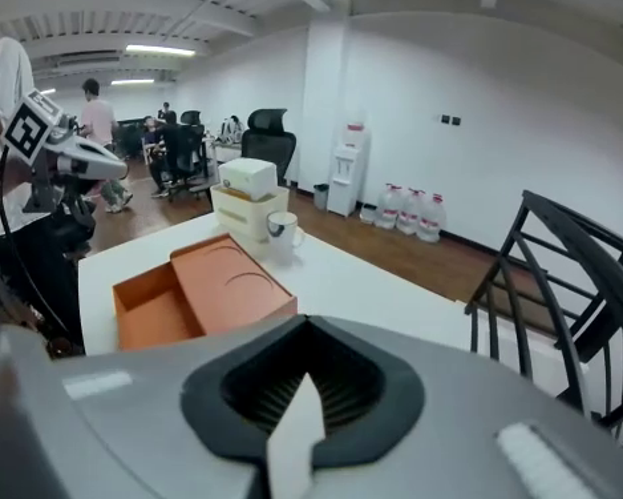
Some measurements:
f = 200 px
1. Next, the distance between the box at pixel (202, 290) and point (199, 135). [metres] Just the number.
2.8
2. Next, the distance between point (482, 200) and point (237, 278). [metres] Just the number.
2.5
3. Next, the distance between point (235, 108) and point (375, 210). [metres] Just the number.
2.9
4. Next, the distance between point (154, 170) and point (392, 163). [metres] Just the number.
3.4
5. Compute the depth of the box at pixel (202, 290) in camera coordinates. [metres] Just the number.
0.3
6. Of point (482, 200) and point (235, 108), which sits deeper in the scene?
point (235, 108)
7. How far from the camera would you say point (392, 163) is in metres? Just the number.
2.1
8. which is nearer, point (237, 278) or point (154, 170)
point (237, 278)
